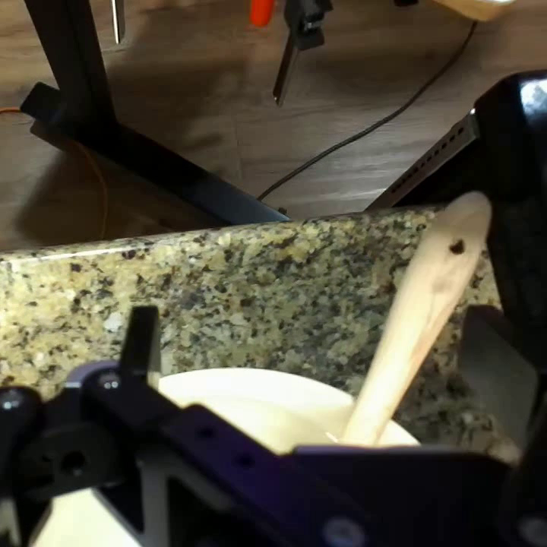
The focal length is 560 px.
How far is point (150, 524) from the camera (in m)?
0.101
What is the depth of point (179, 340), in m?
0.365
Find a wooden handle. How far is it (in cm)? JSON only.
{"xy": [441, 267], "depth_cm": 21.2}
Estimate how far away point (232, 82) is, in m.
1.352
